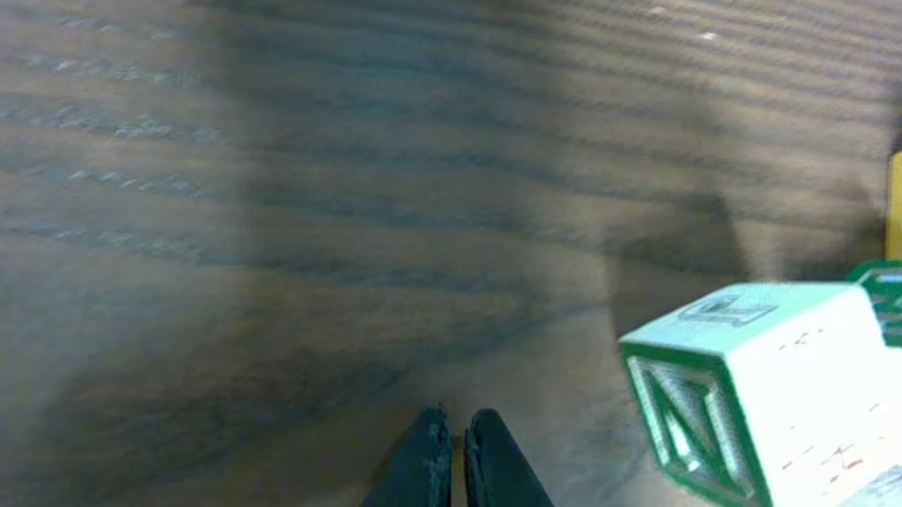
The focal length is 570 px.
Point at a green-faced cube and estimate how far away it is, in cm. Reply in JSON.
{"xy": [755, 367], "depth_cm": 8.3}
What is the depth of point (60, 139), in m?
0.08
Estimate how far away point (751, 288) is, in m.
0.11
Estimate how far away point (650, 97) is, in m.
0.12
